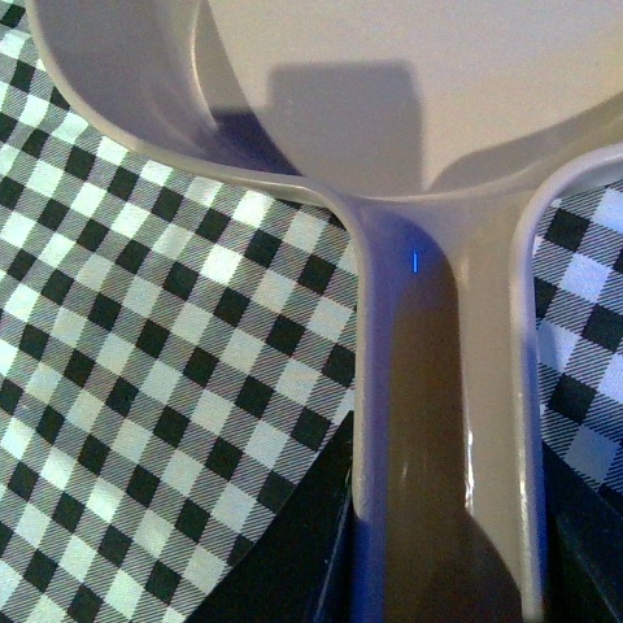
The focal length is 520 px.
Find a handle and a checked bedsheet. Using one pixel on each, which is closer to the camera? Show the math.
Handle: pixel (447, 464), depth ≈ 8.8 cm
Checked bedsheet: pixel (161, 312), depth ≈ 16.3 cm
Depths: 8.8 < 16.3
Closer: handle
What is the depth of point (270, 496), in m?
0.146
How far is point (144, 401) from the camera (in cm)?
16.0
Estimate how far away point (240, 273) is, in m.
0.159
